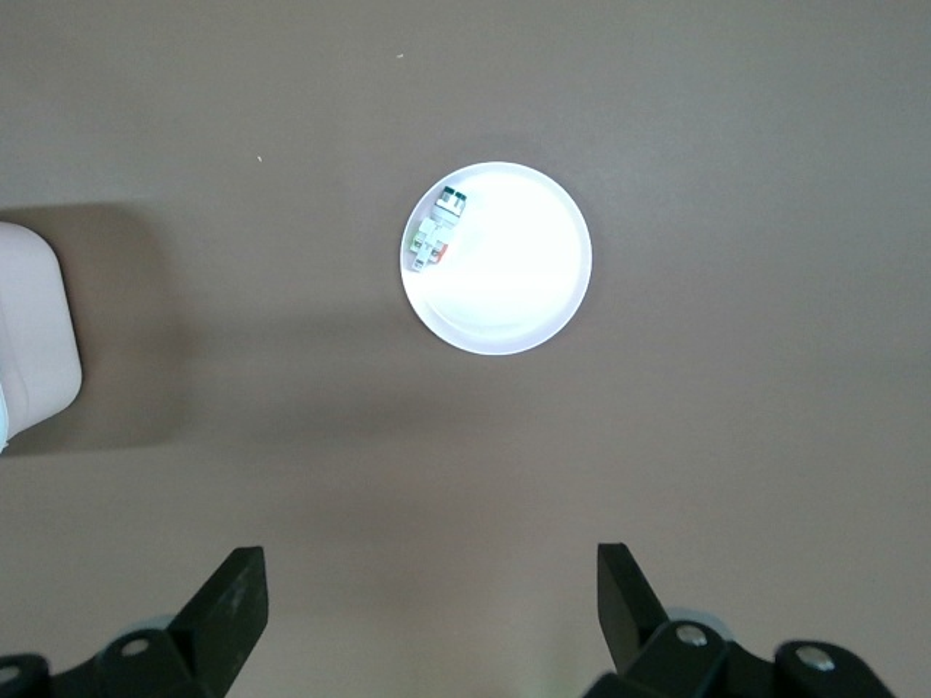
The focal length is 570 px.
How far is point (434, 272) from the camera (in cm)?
56.0
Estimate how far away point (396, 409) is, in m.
0.591
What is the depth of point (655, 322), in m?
0.566
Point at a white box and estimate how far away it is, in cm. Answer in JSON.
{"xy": [40, 364], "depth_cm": 51.6}
